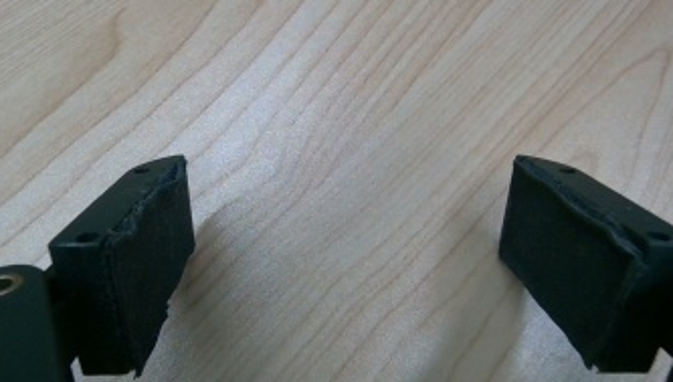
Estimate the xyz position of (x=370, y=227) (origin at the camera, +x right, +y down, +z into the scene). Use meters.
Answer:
(0.008, 0.009, 0.106)

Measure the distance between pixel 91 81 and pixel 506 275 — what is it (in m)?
0.120

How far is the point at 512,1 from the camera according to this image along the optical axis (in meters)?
0.140

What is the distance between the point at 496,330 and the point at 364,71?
2.97 inches

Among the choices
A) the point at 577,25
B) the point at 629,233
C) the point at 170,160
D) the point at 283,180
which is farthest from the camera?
the point at 577,25

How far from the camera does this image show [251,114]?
11.8 cm

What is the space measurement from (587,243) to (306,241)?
57 millimetres

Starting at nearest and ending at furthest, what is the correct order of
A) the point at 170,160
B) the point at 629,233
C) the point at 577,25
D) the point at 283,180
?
the point at 629,233
the point at 170,160
the point at 283,180
the point at 577,25

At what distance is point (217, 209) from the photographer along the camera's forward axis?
10.6cm

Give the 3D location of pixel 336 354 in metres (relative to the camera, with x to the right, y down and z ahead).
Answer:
(0.000, 0.035, 0.093)

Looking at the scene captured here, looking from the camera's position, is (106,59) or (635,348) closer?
(635,348)

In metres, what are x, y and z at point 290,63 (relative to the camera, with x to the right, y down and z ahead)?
(-0.013, -0.037, 0.126)

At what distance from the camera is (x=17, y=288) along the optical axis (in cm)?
5.9

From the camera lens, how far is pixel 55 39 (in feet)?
0.415

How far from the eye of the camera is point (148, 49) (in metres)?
0.126

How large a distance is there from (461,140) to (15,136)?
11.8 cm

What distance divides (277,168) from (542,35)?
9.0cm

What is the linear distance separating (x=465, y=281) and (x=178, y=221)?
6.4cm

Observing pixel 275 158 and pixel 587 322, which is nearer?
pixel 587 322

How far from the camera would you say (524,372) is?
0.093m

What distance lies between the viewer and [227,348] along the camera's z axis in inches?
3.65

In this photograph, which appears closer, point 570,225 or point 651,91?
point 570,225

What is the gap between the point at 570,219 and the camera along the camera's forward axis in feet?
0.243
